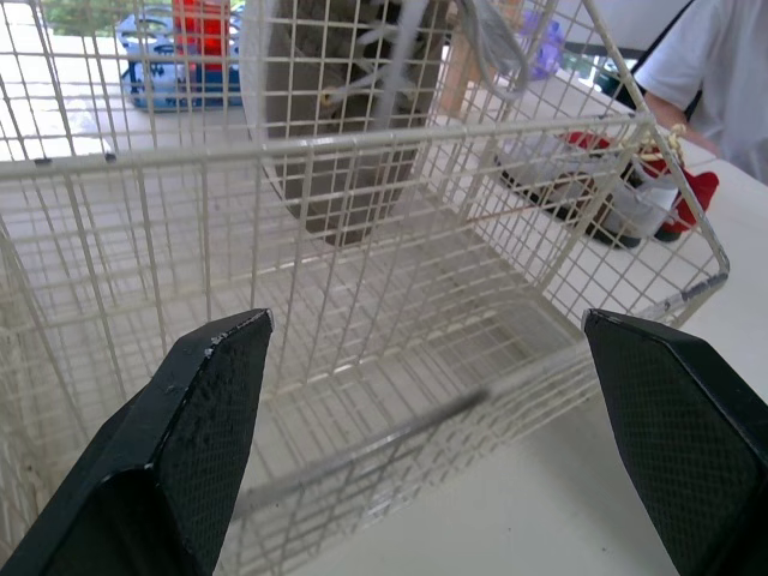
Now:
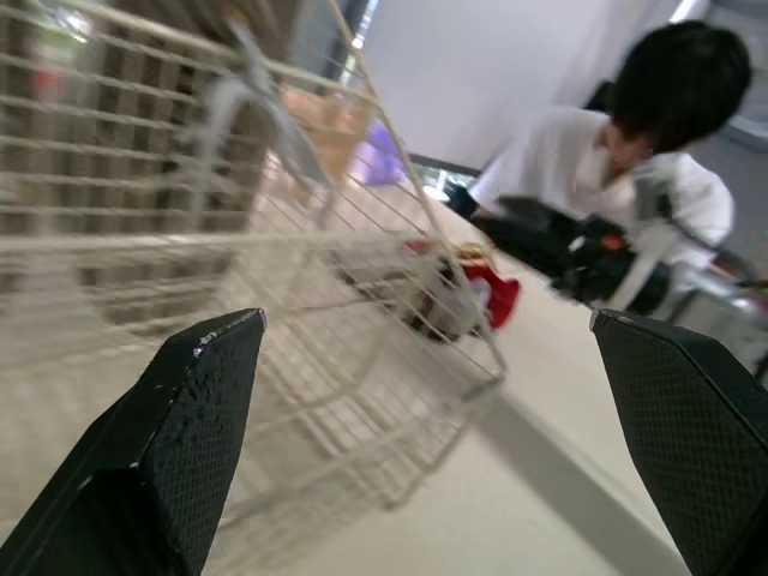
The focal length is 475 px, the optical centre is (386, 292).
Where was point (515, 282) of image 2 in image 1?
[711, 176]
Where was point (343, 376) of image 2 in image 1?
[527, 279]
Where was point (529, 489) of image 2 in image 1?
hidden
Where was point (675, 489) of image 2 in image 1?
on the gripper
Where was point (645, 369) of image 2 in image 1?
on the gripper
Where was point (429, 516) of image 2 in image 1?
hidden
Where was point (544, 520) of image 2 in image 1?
hidden
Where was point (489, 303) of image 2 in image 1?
[678, 200]
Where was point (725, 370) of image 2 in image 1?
on the gripper
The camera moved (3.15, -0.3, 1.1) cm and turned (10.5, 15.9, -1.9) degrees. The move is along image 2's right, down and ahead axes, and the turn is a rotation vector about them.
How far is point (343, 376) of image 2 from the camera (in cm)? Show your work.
In image 1: (527, 279)
Lens distortion: small
Corrected for the turn = (527, 279) rotated by (-10.5, -15.9, 1.9) degrees = (391, 368)
Shift in x = 391 − 343 = 48 px
Pixels from centre = 391 − 386 = 5 px
Depth = (focal length × move right − pixels from centre × move ahead) / shift = (475 × 3.15 − 5 × 1.1) / 48 = (1496.25 − 5.5) / 48 = 1490.75 / 48 = 31.1 cm
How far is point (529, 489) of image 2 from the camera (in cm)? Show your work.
In image 1: hidden, so can't triangulate
Depth by eye ≈ 31.1 cm
